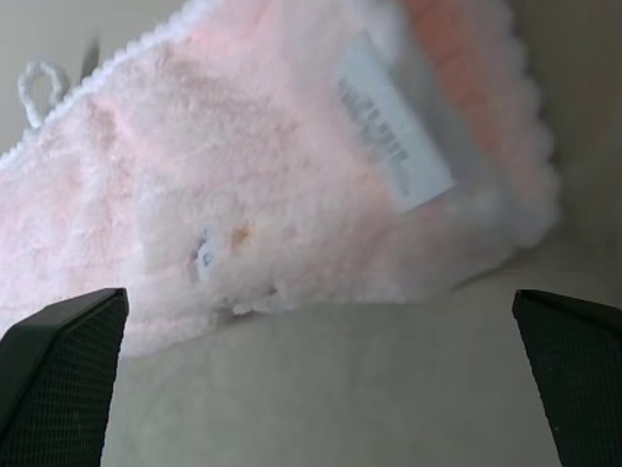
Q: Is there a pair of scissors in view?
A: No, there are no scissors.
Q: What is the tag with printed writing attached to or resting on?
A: The tag is on the fluffy pink cloth.
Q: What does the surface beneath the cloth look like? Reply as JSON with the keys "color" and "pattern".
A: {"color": "greyish beige", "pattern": "plain"}
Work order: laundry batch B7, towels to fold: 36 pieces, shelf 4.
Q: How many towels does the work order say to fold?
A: The work order says to fold 36 pieces.
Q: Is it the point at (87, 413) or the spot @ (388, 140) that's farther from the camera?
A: The spot @ (388, 140).
